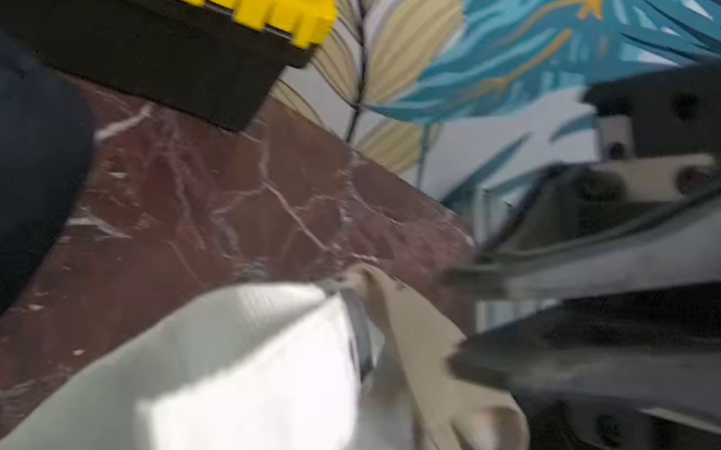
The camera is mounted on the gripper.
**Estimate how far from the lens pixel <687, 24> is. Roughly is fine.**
around 0.66 metres

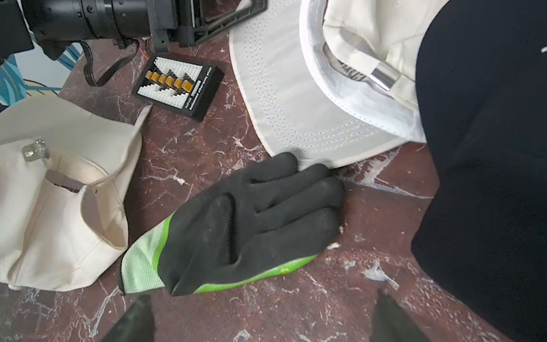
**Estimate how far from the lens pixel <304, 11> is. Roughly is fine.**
around 0.28 metres

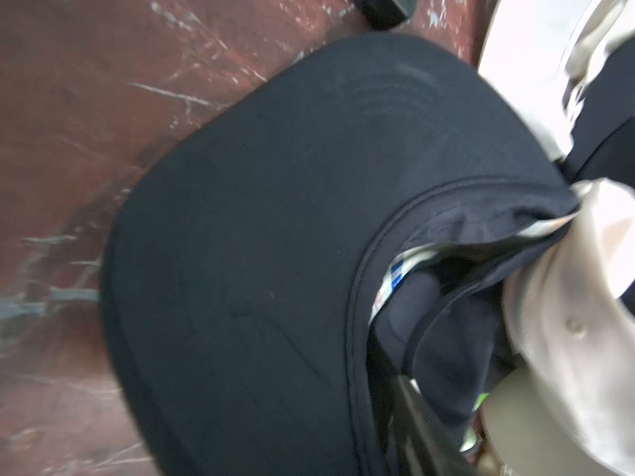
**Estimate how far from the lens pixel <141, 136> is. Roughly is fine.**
around 0.09 metres

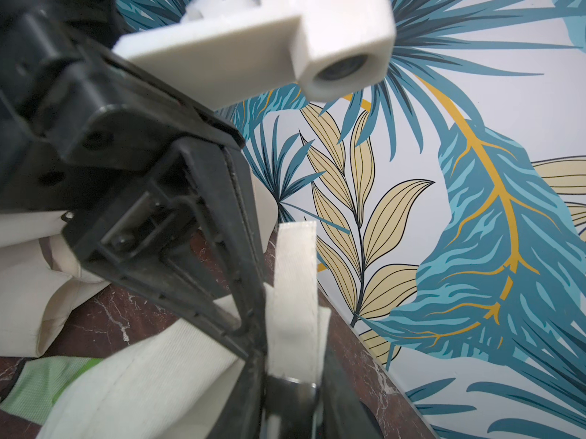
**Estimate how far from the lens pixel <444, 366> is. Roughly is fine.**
around 0.51 metres

